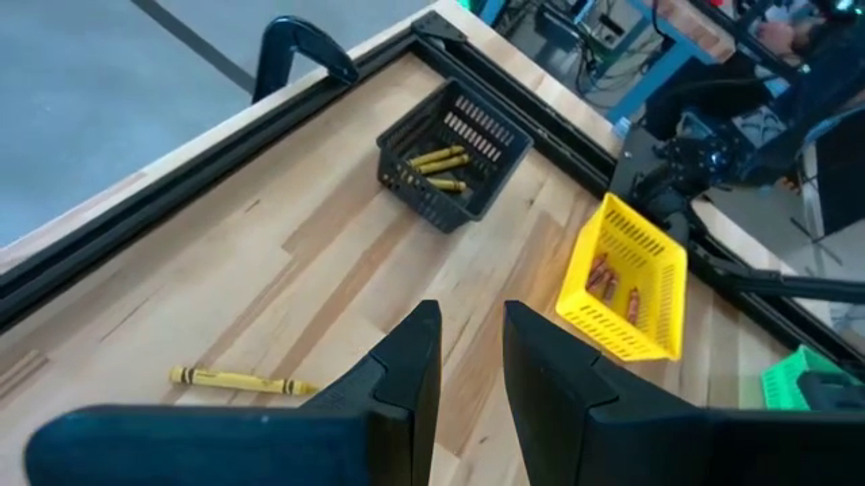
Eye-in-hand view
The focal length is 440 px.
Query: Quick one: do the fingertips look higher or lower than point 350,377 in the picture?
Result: higher
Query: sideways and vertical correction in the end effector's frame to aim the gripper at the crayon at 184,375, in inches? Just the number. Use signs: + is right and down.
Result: -6.5, 4.4
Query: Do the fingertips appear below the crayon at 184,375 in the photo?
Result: no
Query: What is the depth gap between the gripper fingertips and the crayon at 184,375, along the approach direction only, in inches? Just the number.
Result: 5.1
